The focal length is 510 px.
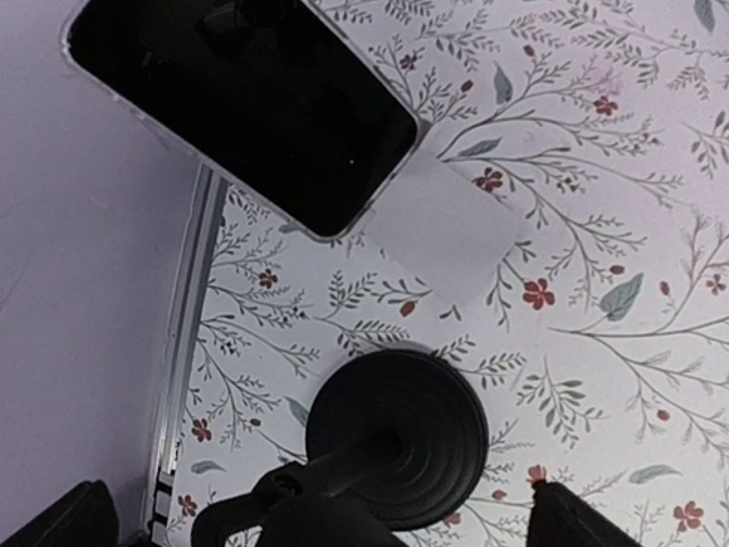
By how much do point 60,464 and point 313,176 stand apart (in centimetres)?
30.7

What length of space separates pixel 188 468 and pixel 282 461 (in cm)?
8.3

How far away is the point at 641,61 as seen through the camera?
0.917ft

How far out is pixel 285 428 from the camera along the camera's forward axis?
0.327 m

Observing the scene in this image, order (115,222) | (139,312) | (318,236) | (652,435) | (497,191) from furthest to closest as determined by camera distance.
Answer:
(139,312), (115,222), (497,191), (652,435), (318,236)

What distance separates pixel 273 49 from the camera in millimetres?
177

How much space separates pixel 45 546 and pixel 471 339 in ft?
0.848

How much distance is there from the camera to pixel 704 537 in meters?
0.225

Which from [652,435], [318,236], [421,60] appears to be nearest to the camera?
[318,236]

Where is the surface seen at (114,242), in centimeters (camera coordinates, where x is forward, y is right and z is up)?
(36.0, -19.3, 2.4)

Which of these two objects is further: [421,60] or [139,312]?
[139,312]

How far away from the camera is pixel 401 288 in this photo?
1.031ft

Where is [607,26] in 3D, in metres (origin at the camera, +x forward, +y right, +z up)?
(0.290, 0.167, 0.164)

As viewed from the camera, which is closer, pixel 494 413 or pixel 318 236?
pixel 318 236

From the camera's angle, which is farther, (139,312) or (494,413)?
(139,312)

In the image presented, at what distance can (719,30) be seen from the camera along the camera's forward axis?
0.261 metres

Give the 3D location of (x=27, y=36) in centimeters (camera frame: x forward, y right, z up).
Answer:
(25.9, -22.0, 15.8)

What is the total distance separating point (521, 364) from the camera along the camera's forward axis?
28.3 cm

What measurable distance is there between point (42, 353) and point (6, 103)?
0.176 metres

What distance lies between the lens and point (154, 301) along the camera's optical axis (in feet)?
1.324

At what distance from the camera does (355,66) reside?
0.196m

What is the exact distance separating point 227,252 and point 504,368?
0.692 ft

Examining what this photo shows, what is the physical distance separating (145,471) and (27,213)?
0.810 feet
